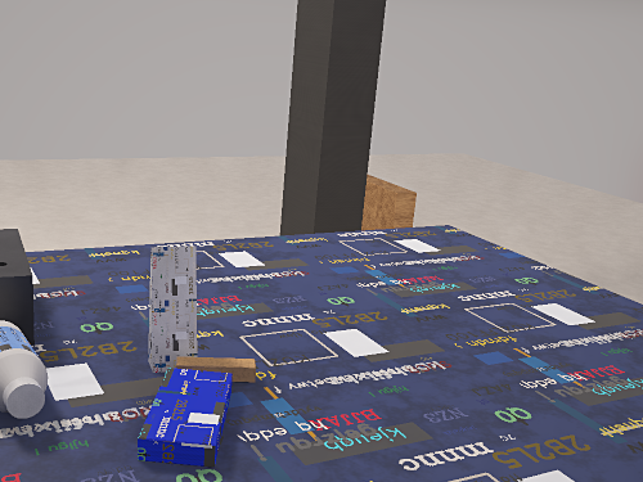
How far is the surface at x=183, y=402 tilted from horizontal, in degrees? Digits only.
0

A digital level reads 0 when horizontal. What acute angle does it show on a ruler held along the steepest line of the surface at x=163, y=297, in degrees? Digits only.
77

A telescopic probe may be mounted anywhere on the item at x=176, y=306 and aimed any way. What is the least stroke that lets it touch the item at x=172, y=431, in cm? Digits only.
3.2

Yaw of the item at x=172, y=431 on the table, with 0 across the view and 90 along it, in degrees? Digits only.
90

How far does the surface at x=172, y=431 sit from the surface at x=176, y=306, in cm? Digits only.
16.7

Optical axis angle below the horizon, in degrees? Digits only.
16

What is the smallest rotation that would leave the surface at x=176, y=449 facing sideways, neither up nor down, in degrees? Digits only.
1

